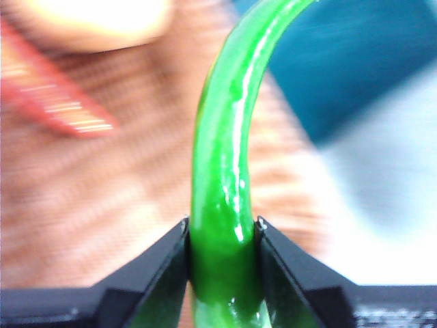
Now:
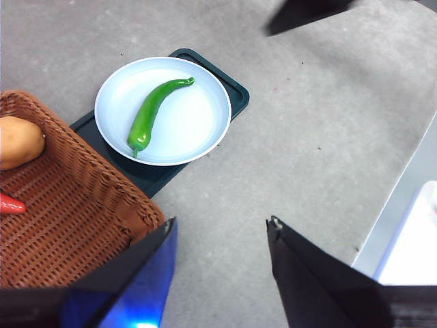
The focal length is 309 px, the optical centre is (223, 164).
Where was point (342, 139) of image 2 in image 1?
out of view
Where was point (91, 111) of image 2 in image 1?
out of view
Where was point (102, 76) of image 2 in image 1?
out of view
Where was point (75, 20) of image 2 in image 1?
out of view
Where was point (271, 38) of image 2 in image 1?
out of view
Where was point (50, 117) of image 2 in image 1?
out of view
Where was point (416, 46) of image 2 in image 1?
out of view
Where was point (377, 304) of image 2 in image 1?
on the gripper
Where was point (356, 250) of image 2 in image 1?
out of view
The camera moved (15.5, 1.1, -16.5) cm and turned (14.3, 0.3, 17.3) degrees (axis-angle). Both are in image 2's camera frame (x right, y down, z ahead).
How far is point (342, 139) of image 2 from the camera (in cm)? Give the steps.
In image 1: out of view, so can't triangulate
Estimated depth ≈ 51.7 cm
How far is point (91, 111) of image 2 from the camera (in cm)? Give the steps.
In image 1: out of view, so can't triangulate
Estimated depth ≈ 47.8 cm
